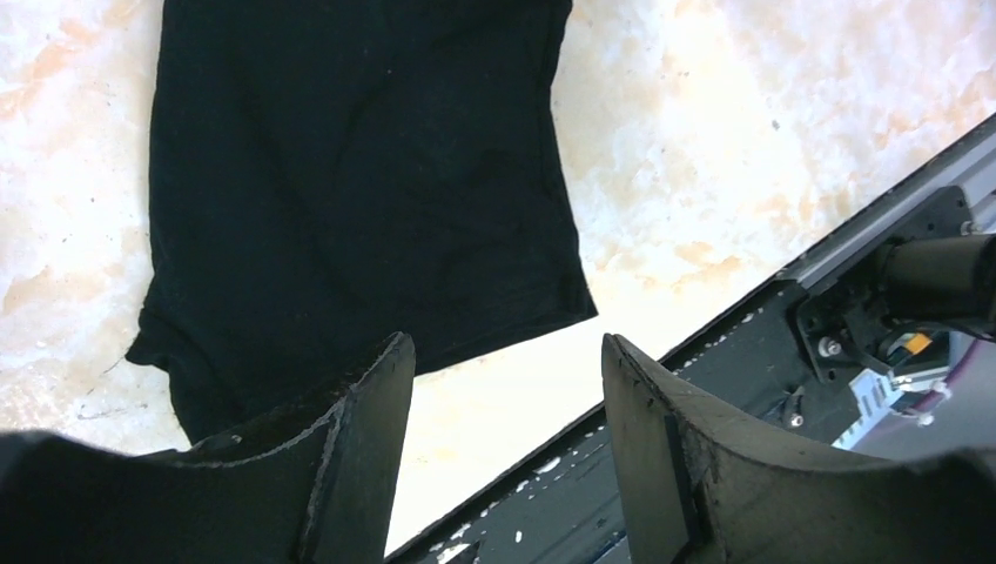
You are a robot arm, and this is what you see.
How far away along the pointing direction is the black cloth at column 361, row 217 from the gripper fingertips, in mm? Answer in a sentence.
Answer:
The gripper's remaining advance to be level with the black cloth at column 361, row 217 is 89 millimetres.
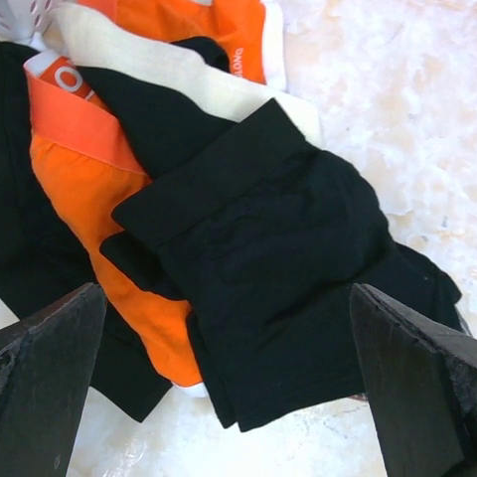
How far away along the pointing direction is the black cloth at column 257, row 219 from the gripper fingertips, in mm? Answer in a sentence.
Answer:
The gripper's remaining advance to be level with the black cloth at column 257, row 219 is 93 millimetres.
